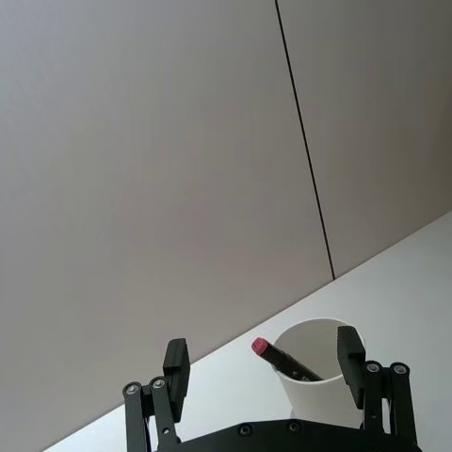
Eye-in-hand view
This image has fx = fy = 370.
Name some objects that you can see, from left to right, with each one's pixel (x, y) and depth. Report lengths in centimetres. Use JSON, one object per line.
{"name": "black marker", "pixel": [282, 361], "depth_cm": 31.6}
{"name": "white cup", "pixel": [313, 343], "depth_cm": 37.5}

